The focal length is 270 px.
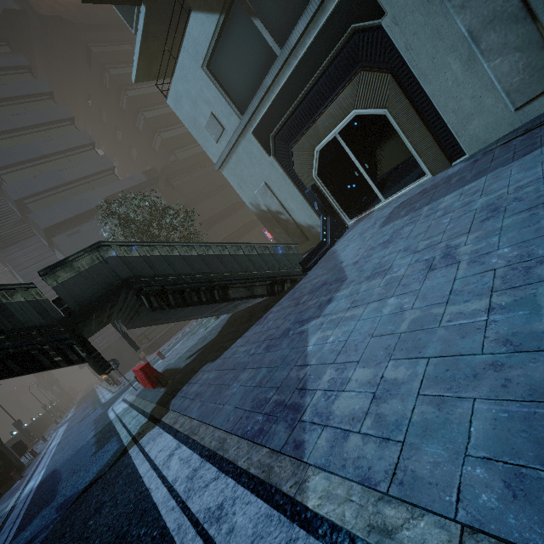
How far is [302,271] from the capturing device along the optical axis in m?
9.35

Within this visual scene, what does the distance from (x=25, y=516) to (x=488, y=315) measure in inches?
460

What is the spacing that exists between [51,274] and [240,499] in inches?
223

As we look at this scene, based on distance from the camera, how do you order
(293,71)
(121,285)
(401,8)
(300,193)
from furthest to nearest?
(300,193) → (293,71) → (401,8) → (121,285)

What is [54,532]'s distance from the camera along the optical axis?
504 cm

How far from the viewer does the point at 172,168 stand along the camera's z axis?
101ft

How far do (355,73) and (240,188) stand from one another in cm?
719

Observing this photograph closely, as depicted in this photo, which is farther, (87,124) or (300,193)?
(87,124)

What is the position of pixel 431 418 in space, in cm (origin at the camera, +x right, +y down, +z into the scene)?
(117, 107, 199)

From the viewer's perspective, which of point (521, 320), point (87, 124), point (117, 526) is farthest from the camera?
point (87, 124)

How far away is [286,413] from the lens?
3230 mm

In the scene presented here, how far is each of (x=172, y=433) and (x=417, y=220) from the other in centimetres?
675

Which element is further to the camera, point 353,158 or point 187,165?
point 187,165

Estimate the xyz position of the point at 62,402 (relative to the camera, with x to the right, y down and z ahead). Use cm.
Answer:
(-4800, 2989, 6231)

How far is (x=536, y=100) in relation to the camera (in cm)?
649

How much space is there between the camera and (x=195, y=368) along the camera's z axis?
828cm

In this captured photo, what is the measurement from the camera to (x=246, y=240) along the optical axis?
3309 centimetres

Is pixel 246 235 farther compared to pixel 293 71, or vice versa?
pixel 246 235

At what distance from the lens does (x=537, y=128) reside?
580 centimetres

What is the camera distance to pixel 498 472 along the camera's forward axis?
4.86 ft

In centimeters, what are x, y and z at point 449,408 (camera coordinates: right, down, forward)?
(128, 99, 196)

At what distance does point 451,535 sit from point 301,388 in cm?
213

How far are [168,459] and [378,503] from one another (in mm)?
3878
